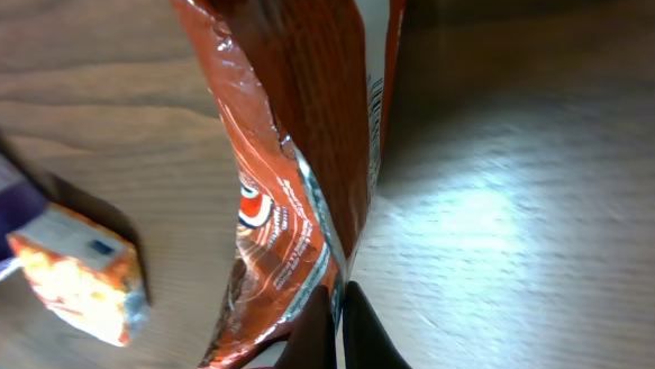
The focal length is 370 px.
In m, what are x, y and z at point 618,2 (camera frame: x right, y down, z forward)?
(0.051, -0.032, 0.063)

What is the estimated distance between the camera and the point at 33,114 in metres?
0.15

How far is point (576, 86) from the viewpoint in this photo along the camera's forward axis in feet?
0.24

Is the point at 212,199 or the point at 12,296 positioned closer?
the point at 212,199

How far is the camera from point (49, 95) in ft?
0.46

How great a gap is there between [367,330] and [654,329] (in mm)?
87

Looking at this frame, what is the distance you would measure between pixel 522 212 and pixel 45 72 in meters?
0.17

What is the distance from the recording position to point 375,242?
0.392 feet

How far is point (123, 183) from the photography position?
6.22 inches

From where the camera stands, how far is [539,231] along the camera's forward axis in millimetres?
94

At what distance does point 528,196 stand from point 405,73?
43 mm

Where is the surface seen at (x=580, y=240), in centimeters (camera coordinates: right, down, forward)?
(6.4, 1.4, 9.1)

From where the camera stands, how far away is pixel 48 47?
12.5cm

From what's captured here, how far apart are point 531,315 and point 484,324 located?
1.6cm

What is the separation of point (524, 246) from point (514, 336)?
41mm

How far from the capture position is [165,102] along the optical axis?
119 mm

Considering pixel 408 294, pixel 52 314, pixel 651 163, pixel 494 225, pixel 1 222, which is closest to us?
pixel 651 163

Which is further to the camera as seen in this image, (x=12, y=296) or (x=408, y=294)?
(x=12, y=296)

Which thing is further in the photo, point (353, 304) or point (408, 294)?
point (408, 294)

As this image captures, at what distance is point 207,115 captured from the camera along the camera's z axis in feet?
0.38

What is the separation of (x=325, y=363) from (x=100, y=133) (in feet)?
0.43

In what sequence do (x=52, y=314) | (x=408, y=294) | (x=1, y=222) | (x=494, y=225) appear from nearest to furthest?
(x=494, y=225), (x=408, y=294), (x=1, y=222), (x=52, y=314)

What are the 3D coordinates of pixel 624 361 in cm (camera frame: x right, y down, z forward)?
(8.9, 5.3, 10.9)
